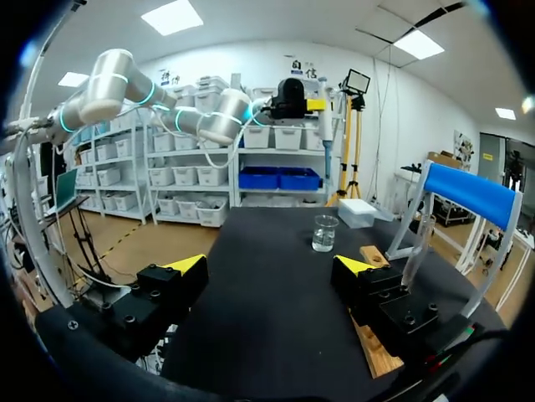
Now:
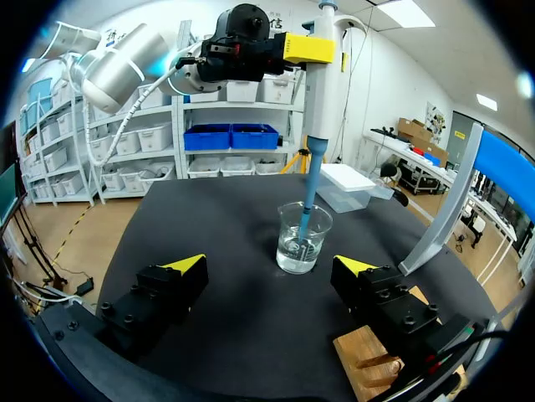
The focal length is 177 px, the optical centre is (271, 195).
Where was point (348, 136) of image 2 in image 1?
[381, 176]
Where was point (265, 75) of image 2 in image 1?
[306, 126]
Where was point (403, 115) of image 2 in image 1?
[432, 149]
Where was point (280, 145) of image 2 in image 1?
[321, 187]
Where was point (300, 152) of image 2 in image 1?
[338, 192]
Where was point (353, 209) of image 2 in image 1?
[362, 227]
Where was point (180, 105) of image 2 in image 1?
[236, 149]
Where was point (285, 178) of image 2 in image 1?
[317, 210]
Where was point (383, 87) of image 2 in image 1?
[410, 124]
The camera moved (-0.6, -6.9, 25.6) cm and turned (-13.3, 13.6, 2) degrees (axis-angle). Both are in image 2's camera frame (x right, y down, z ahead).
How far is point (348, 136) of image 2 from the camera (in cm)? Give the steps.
Same point in image 1: (381, 176)
Lens distortion: too large to triangulate
Depth by eye ≈ 232.3 cm
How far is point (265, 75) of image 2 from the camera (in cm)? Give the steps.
Same point in image 1: (306, 126)
Lens distortion: too large to triangulate
Depth by eye ≈ 123.8 cm
